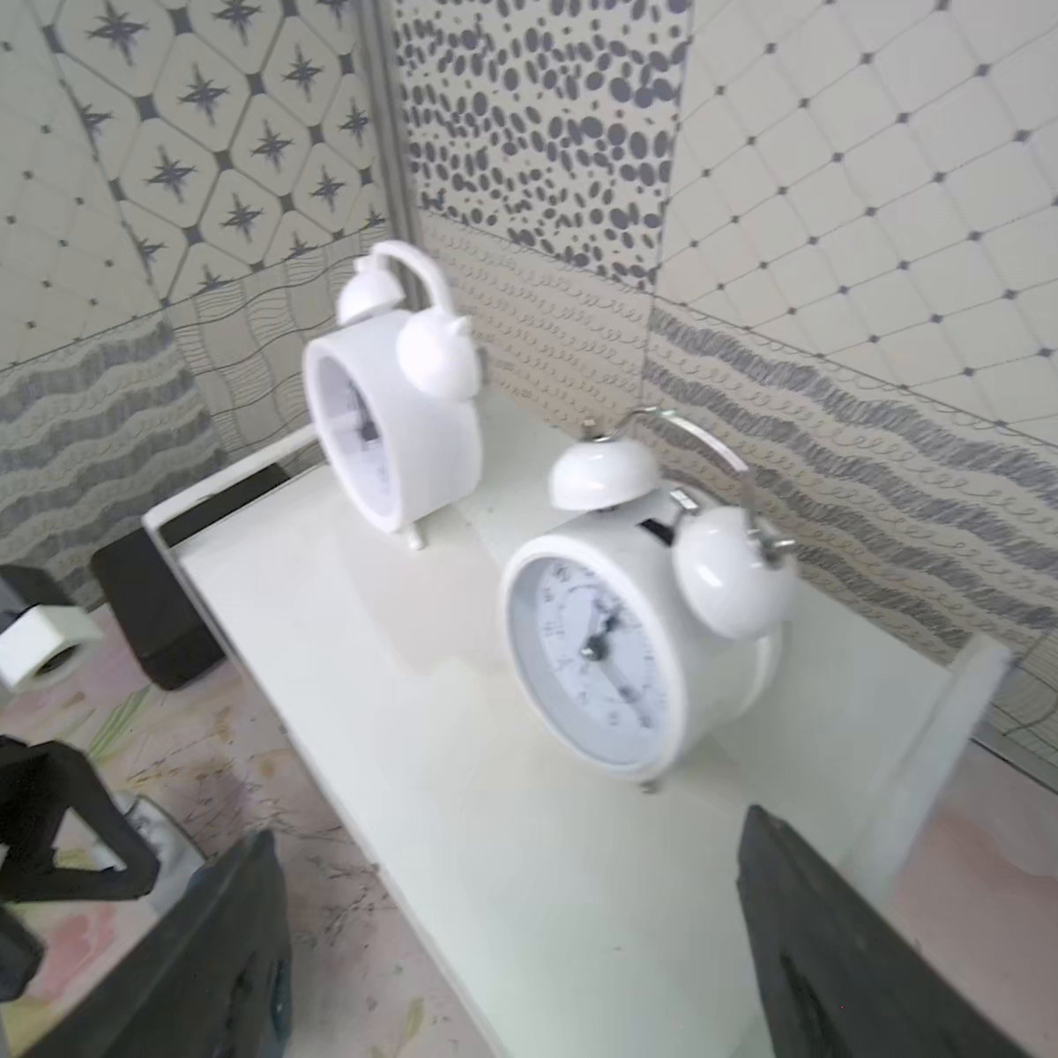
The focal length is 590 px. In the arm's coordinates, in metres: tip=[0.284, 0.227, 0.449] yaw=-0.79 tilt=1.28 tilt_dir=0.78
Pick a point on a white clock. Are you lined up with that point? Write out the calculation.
White clock: pixel (612, 567)
Where the gripper would land if it went straight down: (515, 1003)
Gap right in the image ≈ 0.027 m
Gap up in the image ≈ 0.072 m
Image right, in the arm's axes = (cos(yaw), sin(yaw)) = (cos(-0.79), sin(-0.79)) = (0.704, -0.710)
Image up, in the arm's axes = (-sin(yaw), cos(yaw)) = (0.710, 0.704)
Move = gap right × image right + gap up × image up = 0.027 × (0.704, -0.710) + 0.072 × (0.710, 0.704) = (0.070, 0.032) m
New position = tip + move = (0.284, 0.227) + (0.070, 0.032) = (0.354, 0.259) m
Distance to move = √(0.070² + 0.032²) = 0.077 m
Lined up (within 0.02 m)? 0.077 ≥ 0.02, so no
